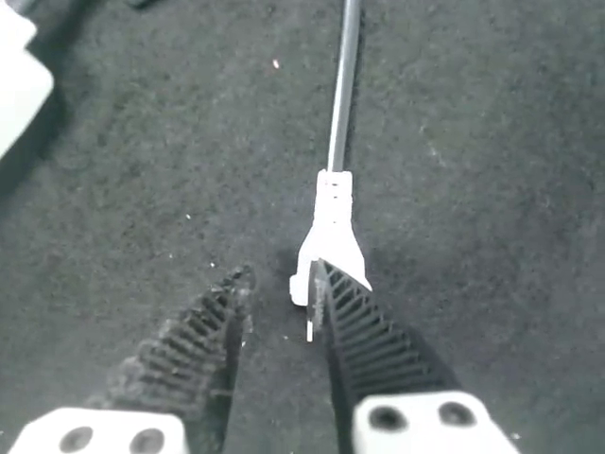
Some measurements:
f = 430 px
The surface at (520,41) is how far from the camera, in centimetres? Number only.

11.4

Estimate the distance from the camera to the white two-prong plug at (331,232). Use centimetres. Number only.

12.2

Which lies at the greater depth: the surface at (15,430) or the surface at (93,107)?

surface at (15,430)

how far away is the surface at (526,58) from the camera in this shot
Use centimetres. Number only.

11.6

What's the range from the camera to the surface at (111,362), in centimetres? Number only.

13.6

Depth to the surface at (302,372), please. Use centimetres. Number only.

13.9

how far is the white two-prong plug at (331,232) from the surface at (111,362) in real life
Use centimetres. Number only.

8.1

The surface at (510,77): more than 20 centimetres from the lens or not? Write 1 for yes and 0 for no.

0

